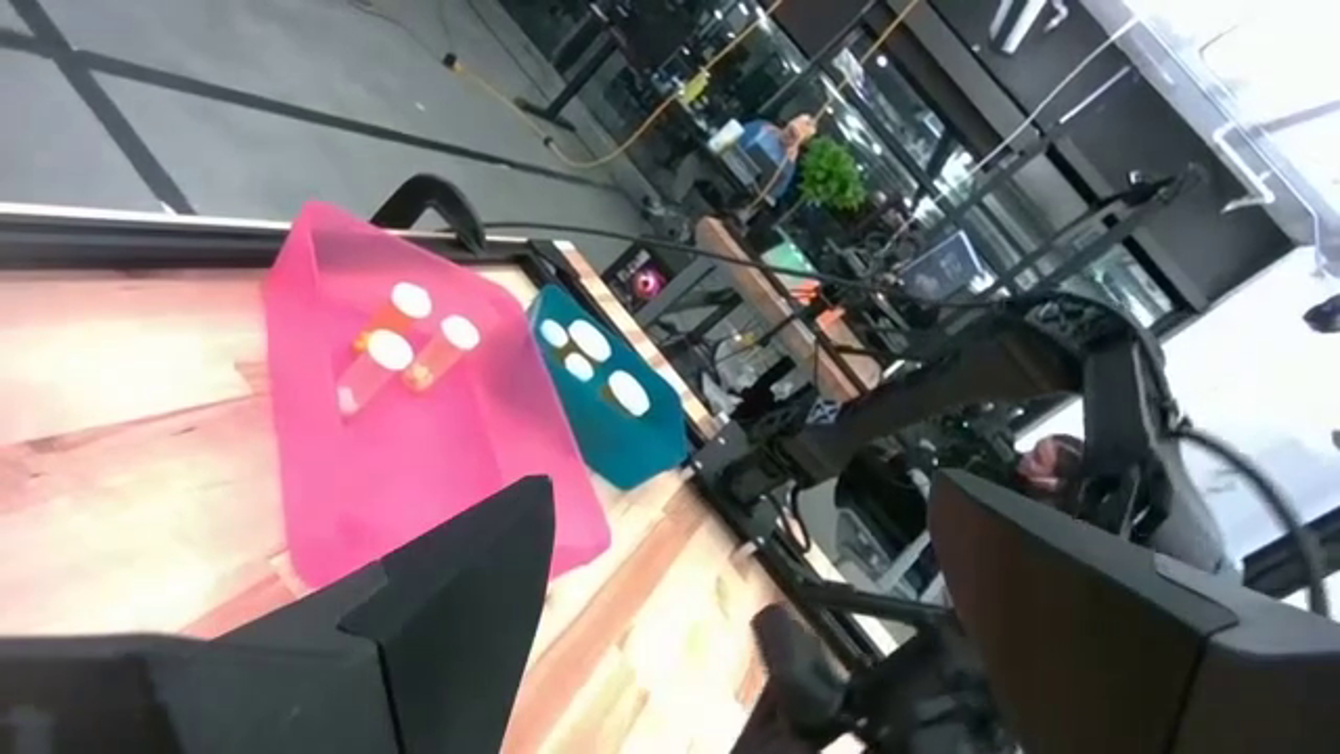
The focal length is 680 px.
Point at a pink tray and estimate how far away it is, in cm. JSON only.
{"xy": [388, 470], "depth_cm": 44.1}
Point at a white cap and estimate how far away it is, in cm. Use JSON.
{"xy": [411, 300], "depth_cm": 47.3}
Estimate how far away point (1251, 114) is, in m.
3.283
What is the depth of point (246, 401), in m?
0.389
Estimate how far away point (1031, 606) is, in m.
0.079
